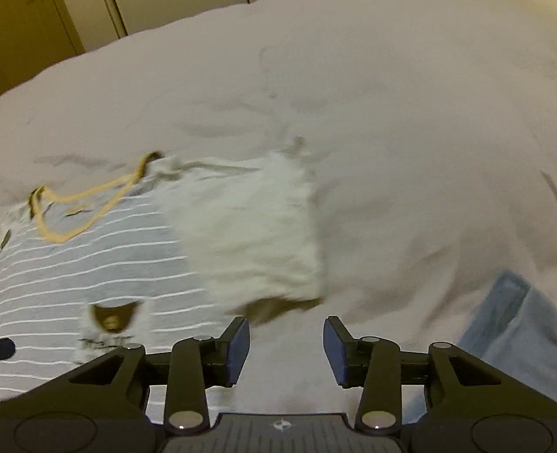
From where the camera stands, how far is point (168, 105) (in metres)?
0.483

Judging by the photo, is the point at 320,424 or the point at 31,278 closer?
the point at 320,424

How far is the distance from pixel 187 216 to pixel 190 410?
0.946 feet

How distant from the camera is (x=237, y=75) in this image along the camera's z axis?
50.2 cm

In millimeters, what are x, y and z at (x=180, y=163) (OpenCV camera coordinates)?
(-122, -80, 387)

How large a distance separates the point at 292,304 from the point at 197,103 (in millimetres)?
358

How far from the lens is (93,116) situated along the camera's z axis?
519 mm

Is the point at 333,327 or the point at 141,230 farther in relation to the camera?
the point at 141,230

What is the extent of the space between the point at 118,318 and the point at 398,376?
27.7 centimetres

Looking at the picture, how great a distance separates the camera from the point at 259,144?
0.377 m

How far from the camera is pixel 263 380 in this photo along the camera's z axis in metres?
0.224

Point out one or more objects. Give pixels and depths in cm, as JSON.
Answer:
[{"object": "folded light blue garment", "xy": [546, 347], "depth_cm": 17.2}, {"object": "white bedsheet", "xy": [416, 108], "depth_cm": 31.5}, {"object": "yellow collar", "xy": [82, 208], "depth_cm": 37.7}]

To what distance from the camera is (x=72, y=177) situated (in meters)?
0.425

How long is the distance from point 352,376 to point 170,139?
1.356 feet

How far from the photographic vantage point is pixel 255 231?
0.303 m

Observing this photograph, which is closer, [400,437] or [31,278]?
[400,437]

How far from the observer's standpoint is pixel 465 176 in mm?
261

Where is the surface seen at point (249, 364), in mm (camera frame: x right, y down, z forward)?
(-23, 106, 234)
